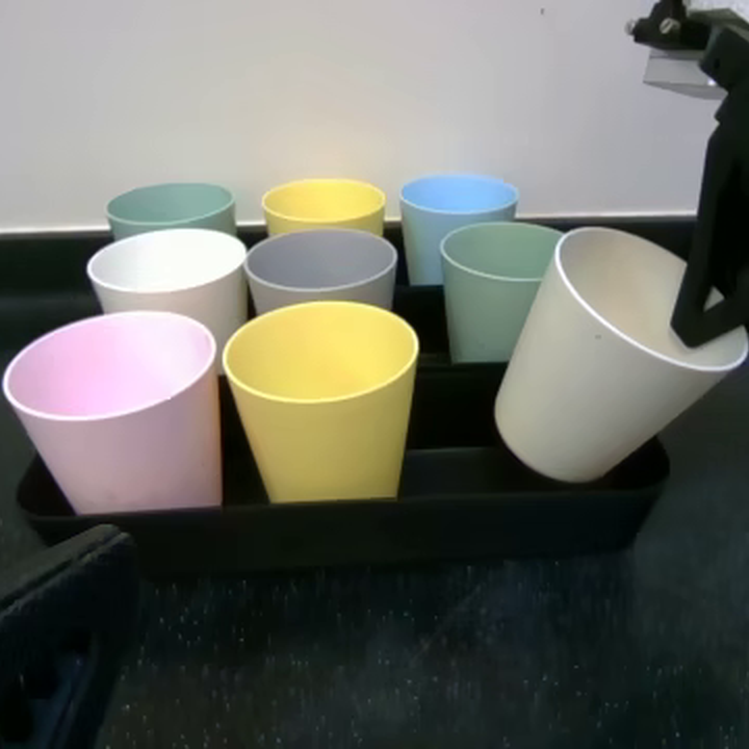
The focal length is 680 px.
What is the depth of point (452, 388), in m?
0.326
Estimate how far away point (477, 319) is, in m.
0.331
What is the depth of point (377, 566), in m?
0.284
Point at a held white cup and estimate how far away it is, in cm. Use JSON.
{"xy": [606, 365], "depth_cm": 22.8}
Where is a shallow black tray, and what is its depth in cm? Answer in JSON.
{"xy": [419, 519], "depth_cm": 26.3}
